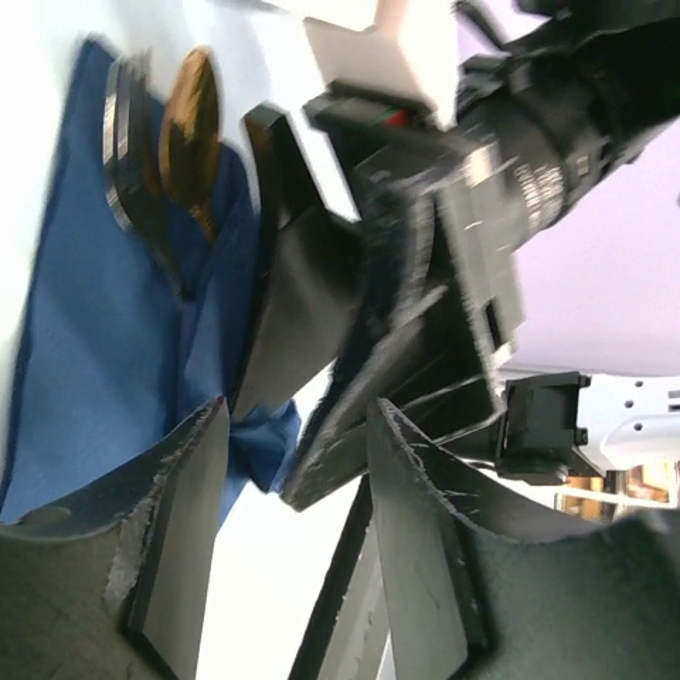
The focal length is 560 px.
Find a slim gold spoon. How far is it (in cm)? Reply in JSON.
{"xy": [190, 121], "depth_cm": 18.7}
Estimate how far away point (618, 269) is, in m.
0.675
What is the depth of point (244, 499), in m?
0.260
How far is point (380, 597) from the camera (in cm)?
45.1
